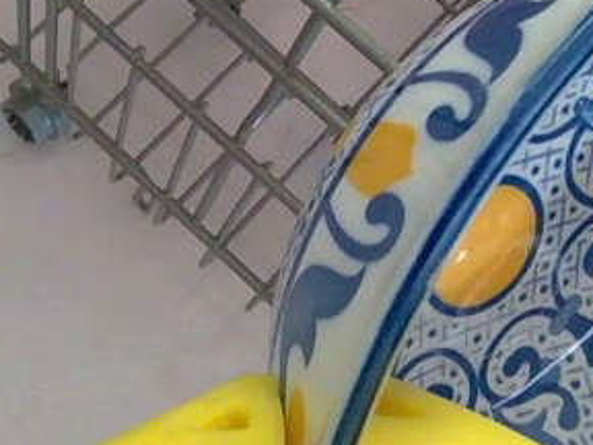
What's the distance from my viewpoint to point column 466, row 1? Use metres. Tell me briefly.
Approximately 0.493 m.

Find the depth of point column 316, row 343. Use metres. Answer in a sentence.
I'd say 0.074 m.

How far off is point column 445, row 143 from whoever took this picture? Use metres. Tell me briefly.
0.068 m.

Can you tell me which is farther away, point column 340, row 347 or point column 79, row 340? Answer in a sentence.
Point column 79, row 340 is farther.

